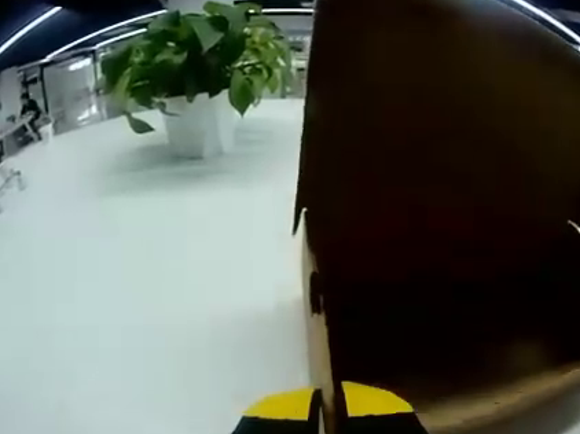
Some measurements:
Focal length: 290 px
> The white counter @ <101, 302> and the shoe box @ <484, 370>: which of them is farther from the lens? Answer in a sentence.
It's the white counter.
> Estimate depth: the potted plant @ <198, 61>. Tell me briefly.
Around 39.2 centimeters.
> Tell me the distance from the viewpoint to the lid @ <456, 164>. Answer in a sentence.
The lid @ <456, 164> sits about 18.9 centimeters away.
> Quick one: pixel <166, 245> or pixel <363, 154>, which is farther out from the camera? Answer in a sentence.
I'd go with pixel <166, 245>.
> What is the depth value of pixel <256, 272>? Tell me briefly.
About 28.3 centimeters.
> How far does the camera sit from pixel <257, 265>? Tell me briefly.
About 29.0 centimeters.
